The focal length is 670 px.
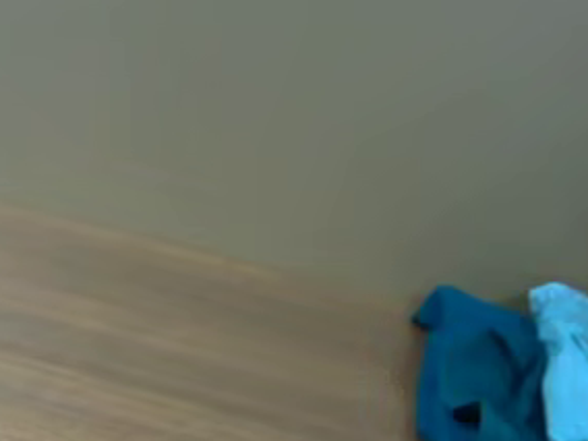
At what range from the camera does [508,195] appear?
595 millimetres

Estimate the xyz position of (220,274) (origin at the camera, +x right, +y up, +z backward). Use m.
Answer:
(-0.066, -0.048, -0.594)

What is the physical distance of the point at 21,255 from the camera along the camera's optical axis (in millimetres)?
538

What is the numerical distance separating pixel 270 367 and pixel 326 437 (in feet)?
0.25

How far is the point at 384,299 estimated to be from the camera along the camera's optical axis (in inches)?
24.42

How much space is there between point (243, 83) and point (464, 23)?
18.0 cm

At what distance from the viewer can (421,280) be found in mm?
629

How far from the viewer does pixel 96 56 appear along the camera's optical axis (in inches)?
22.61

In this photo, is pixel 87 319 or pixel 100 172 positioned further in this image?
pixel 100 172

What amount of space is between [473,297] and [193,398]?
0.27 meters

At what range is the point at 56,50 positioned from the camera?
1.884 feet

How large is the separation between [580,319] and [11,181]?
1.662ft

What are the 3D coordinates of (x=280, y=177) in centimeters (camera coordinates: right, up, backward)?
(-1.3, 3.8, -60.2)

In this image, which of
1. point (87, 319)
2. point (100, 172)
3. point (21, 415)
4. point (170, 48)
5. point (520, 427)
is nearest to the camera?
point (21, 415)

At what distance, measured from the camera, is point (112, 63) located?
575 mm

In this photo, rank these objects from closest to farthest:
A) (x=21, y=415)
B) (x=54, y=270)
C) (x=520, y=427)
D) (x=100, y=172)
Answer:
(x=21, y=415) → (x=520, y=427) → (x=54, y=270) → (x=100, y=172)

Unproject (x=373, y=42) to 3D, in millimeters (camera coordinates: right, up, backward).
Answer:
(62, 141, -556)

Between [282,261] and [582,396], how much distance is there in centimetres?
28.5

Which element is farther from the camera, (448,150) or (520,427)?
(448,150)

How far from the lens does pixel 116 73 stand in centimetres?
57.8

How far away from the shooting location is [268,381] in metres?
0.46

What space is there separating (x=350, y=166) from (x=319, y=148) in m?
0.03

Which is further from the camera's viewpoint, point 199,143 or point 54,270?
point 199,143
